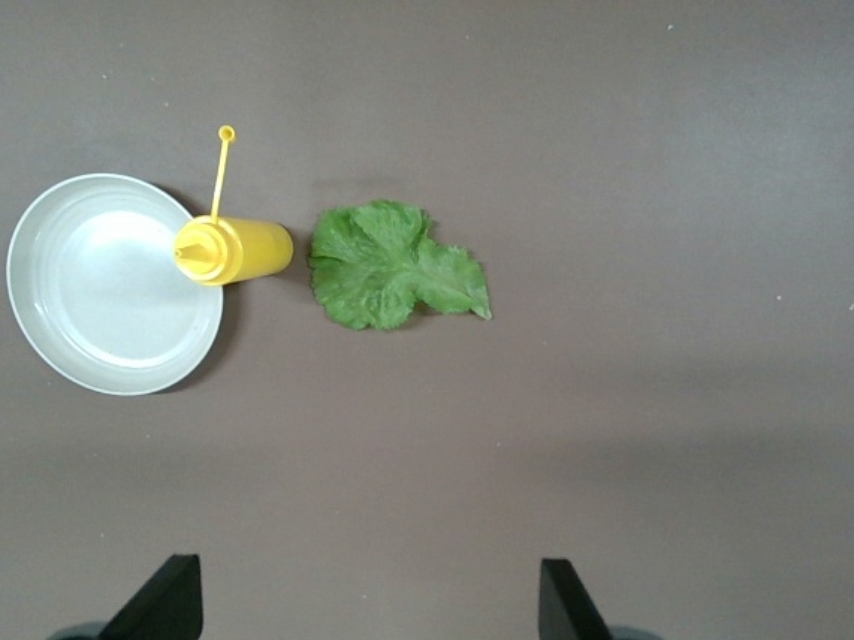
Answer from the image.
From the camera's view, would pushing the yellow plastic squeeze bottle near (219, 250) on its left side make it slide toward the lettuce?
yes
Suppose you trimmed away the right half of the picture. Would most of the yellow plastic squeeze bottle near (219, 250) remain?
yes
